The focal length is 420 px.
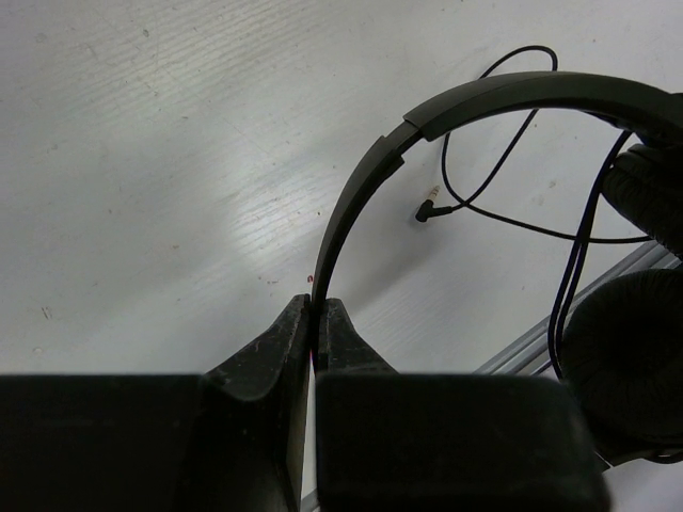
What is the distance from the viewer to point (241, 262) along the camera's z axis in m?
0.232

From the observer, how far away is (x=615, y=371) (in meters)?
0.162

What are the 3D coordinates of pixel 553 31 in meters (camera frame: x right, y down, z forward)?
(0.146, -0.151, 0.274)

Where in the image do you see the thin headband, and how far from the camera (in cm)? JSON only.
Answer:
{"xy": [363, 203], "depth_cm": 11.4}

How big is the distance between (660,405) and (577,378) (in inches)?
1.06

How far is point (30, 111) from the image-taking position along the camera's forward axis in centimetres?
17.7

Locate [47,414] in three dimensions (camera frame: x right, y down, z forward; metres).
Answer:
(-0.023, 0.012, 0.033)

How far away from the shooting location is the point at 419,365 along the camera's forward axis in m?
0.304

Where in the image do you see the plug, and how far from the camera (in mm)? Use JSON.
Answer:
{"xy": [427, 210], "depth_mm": 266}

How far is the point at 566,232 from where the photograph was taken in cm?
32.9

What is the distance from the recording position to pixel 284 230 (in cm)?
23.7

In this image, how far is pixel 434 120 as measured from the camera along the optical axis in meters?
0.105

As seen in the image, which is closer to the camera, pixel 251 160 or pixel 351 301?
pixel 251 160

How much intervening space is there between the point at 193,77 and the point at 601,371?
220 millimetres

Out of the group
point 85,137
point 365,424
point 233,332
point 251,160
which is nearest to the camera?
point 365,424

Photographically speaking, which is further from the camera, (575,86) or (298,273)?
(298,273)

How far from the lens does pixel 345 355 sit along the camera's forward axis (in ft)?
0.301

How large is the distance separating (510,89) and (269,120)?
0.142 meters

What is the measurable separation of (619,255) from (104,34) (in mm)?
408

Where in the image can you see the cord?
(573, 267)
